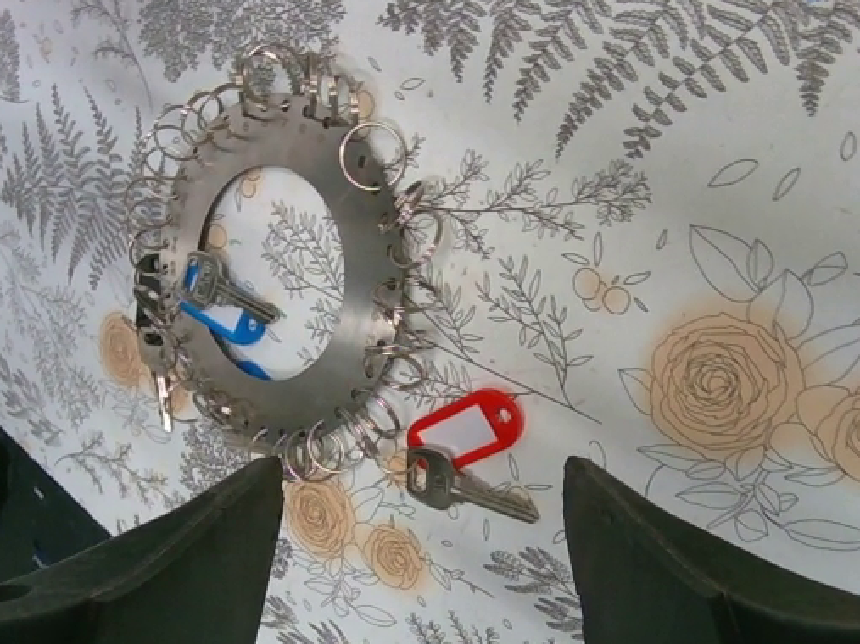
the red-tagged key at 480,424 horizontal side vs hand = right
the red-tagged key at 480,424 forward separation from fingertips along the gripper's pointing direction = 0.056 m
